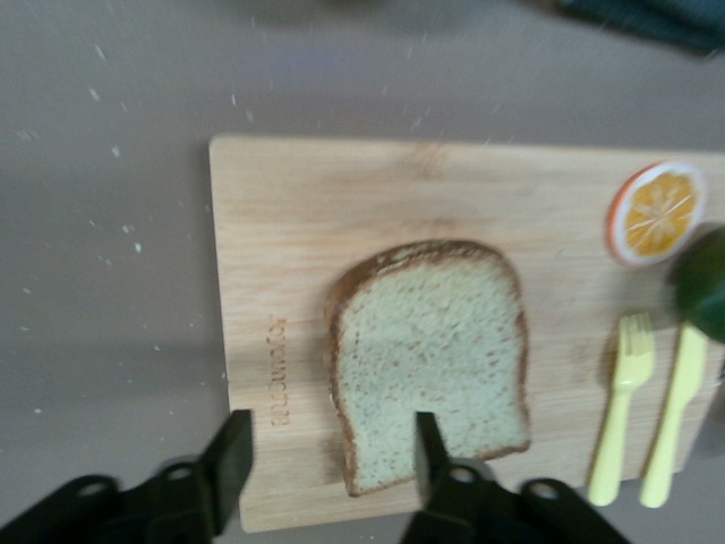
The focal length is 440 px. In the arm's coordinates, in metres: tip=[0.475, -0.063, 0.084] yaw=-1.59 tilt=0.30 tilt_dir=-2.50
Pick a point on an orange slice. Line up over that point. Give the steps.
Orange slice: pixel (658, 214)
Where the gripper would land: (317, 340)
Offset right in the image ≈ 0.189 m
Offset up in the image ≈ 0.059 m
Image right, in the arm's axes = (cos(yaw), sin(yaw)) = (cos(-1.59), sin(-1.59)) = (-0.019, -1.000)
Image up, in the arm's axes = (-sin(yaw), cos(yaw)) = (1.000, -0.019)
Move = offset right × image right + offset up × image up = 0.189 × (-0.019, -1.000) + 0.059 × (1.000, -0.019) = (0.055, -0.190) m
Target = tip + move = (0.475, -0.063) + (0.055, -0.190) = (0.530, -0.253) m
Length of the move = √(0.055² + (-0.190)²) = 0.198 m
Lined up before the move (within 0.02 m)? 0.198 ≥ 0.02, so no
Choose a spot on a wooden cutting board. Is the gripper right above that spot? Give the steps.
Wooden cutting board: pixel (283, 226)
Where the gripper would land: (317, 340)
Offset right in the image ≈ -0.012 m
Offset up in the image ≈ 0.063 m
Image right, in the arm's axes = (cos(yaw), sin(yaw)) = (cos(-1.59), sin(-1.59)) = (-0.019, -1.000)
Image up, in the arm's axes = (-sin(yaw), cos(yaw)) = (1.000, -0.019)
Move = offset right × image right + offset up × image up = -0.012 × (-0.019, -1.000) + 0.063 × (1.000, -0.019) = (0.063, 0.011) m
Target = tip + move = (0.475, -0.063) + (0.063, 0.011) = (0.538, -0.052) m
Length of the move = √(0.063² + 0.011²) = 0.064 m
Lined up (within 0.02 m)? 0.064 ≥ 0.02, so no
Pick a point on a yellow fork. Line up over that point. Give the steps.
Yellow fork: pixel (613, 440)
Where the gripper would land: (317, 340)
Offset right in the image ≈ 0.198 m
Offset up in the image ≈ -0.100 m
Image right, in the arm's axes = (cos(yaw), sin(yaw)) = (cos(-1.59), sin(-1.59)) = (-0.019, -1.000)
Image up, in the arm's axes = (-sin(yaw), cos(yaw)) = (1.000, -0.019)
Move = offset right × image right + offset up × image up = 0.198 × (-0.019, -1.000) + (-0.100) × (1.000, -0.019) = (-0.104, -0.196) m
Target = tip + move = (0.475, -0.063) + (-0.104, -0.196) = (0.371, -0.259) m
Length of the move = √((-0.104)² + (-0.196)²) = 0.222 m
Lined up before the move (within 0.02 m)? 0.222 ≥ 0.02, so no
